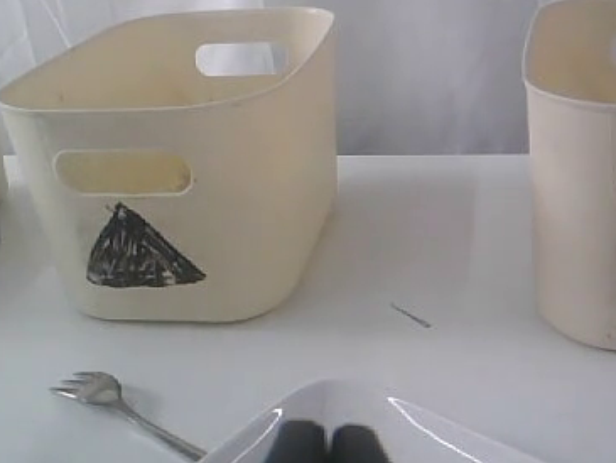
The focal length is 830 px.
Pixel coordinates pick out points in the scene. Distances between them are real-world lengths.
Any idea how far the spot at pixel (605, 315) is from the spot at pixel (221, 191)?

I'd say 22.9 cm.

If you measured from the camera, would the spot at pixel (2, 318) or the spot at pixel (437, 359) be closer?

Closer: the spot at pixel (437, 359)

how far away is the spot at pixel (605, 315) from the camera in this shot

Close to 46.1 cm.

